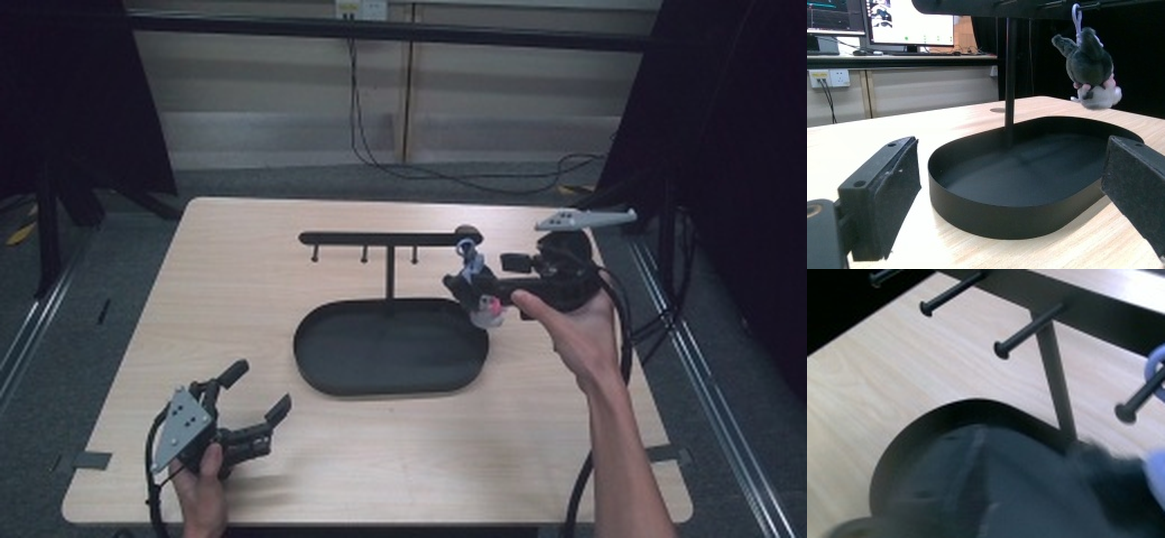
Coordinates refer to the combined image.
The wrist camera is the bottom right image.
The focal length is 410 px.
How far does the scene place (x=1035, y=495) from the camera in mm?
340

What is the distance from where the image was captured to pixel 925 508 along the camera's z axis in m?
0.074

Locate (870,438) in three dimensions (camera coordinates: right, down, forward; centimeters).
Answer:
(-11.7, 3.7, 44.9)

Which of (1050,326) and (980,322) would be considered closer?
(1050,326)

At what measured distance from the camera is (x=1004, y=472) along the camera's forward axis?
0.366 meters

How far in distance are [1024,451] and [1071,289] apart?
0.213 metres

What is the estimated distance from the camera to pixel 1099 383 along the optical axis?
405 mm

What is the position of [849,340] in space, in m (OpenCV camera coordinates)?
(-0.176, -0.083, 0.588)

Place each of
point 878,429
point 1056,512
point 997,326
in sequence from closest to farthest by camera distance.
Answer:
1. point 1056,512
2. point 878,429
3. point 997,326

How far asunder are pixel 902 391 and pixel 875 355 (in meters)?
0.088

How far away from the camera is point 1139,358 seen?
0.411 metres

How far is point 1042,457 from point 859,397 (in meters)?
0.243

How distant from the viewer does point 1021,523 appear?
1.071 ft

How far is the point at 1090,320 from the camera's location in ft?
0.601

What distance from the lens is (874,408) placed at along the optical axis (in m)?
0.479

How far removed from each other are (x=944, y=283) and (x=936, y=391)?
0.218m

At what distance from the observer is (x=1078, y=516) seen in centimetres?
31.5

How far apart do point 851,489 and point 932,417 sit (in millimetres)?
102

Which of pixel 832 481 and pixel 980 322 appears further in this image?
pixel 980 322

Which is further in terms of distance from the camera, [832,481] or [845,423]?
[845,423]

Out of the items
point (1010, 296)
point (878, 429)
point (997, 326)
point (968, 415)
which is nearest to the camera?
point (1010, 296)

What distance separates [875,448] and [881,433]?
1.9 cm

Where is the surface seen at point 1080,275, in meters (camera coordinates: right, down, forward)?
(0.126, -0.168, 0.539)
